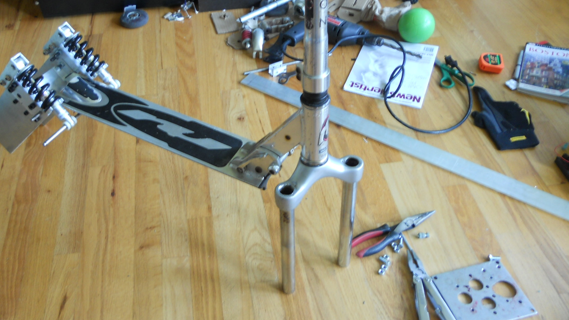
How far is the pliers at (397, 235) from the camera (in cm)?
111.7
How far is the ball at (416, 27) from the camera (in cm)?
159.8
